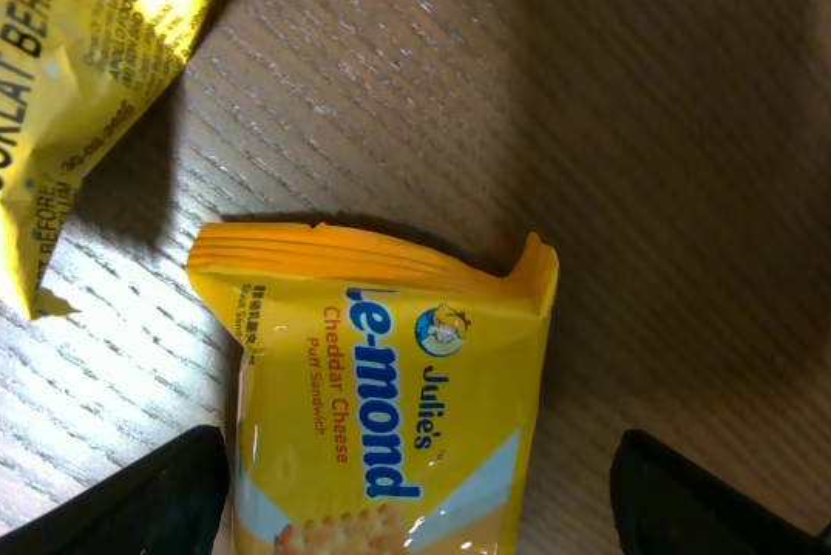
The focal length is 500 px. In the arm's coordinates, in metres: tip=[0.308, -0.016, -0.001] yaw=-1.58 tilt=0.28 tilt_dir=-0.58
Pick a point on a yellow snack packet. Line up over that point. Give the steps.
Yellow snack packet: pixel (393, 339)
Where the gripper would land: (412, 455)
Error right in the picture ≈ -0.005 m
Error up in the picture ≈ 0.028 m
Picture right, in the arm's axes = (cos(yaw), sin(yaw)) = (cos(-1.58), sin(-1.58)) = (-0.009, -1.000)
Picture up, in the arm's axes = (-sin(yaw), cos(yaw)) = (1.000, -0.009)
Move = error right · picture right + error up · picture up = -0.005 · (-0.009, -1.000) + 0.028 · (1.000, -0.009) = (0.028, 0.005) m
Goal = tip + move = (0.308, -0.016) + (0.028, 0.005) = (0.336, -0.011) m
Length of the move = √(0.028² + 0.005²) = 0.028 m
Lined up before moving (within 0.02 m)? 0.028 ≥ 0.02, so no
